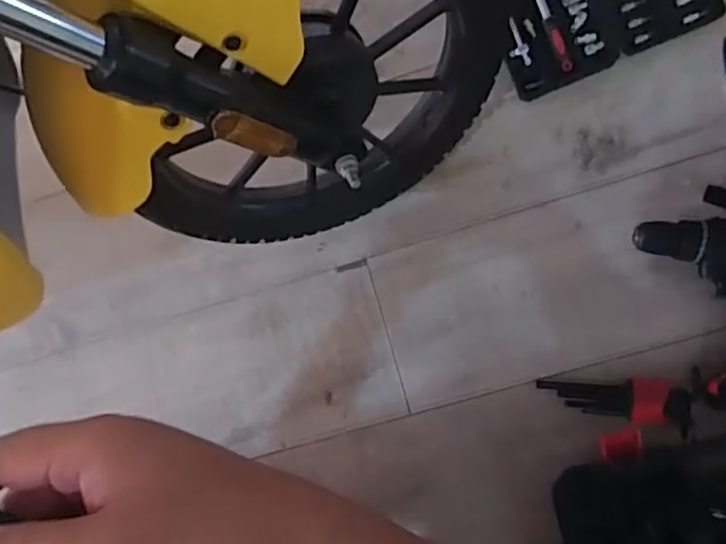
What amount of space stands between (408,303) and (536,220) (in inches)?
7.17

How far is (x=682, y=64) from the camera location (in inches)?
26.79

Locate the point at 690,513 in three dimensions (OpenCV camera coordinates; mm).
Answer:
(366, 269, 629)

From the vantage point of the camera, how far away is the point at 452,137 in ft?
2.174

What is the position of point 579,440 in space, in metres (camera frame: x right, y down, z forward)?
(0.254, 0.198, 0.678)

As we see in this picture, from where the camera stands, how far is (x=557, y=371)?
0.688 m

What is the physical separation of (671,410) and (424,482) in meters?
0.296

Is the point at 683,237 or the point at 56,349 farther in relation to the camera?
the point at 56,349

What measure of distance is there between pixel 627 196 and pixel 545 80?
0.538ft

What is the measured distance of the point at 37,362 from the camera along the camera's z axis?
80.0 centimetres

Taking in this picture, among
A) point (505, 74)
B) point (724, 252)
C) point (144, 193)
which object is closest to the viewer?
point (144, 193)

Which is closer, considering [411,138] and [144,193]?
[144,193]

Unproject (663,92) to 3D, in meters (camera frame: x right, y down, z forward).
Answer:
(0.344, -0.202, 0.684)

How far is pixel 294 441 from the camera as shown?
0.736 m

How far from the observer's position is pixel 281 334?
2.464 ft

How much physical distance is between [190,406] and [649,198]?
0.608 m

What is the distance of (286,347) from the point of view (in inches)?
29.46

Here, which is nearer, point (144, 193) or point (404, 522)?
point (144, 193)

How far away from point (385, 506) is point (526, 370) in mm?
230

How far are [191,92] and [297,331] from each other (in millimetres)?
391

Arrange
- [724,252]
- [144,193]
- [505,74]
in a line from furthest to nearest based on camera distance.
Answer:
[505,74]
[724,252]
[144,193]

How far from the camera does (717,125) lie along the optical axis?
2.196ft

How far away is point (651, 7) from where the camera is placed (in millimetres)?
691
